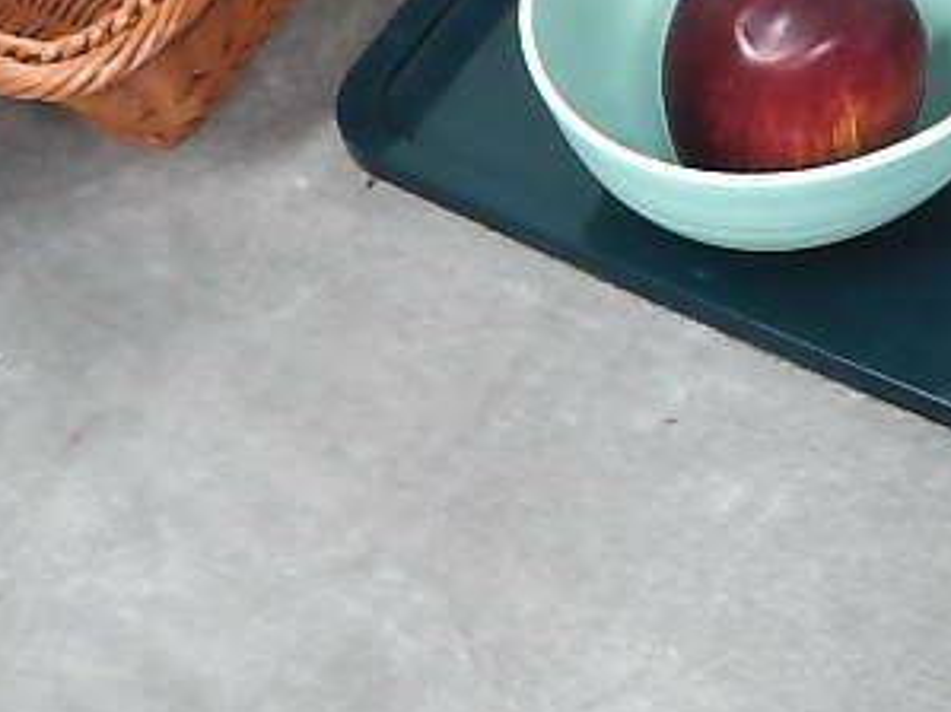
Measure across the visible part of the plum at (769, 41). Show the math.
Real size ~ 5.8 cm
Endpoints: (666, 41), (927, 41)
Size in pixels = 927 - 666 = 261 px
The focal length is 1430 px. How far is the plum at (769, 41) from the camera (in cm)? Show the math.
Distance = focal length * real size / size in pixels = 1430 * 5.8 / 261 = 31.8 cm
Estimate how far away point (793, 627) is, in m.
0.319
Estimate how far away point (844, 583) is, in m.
0.320
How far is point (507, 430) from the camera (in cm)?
36.0
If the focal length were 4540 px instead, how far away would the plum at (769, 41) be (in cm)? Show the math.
Distance = focal length * real size / size in pixels = 4540 * 5.8 / 261 = 100.9 cm
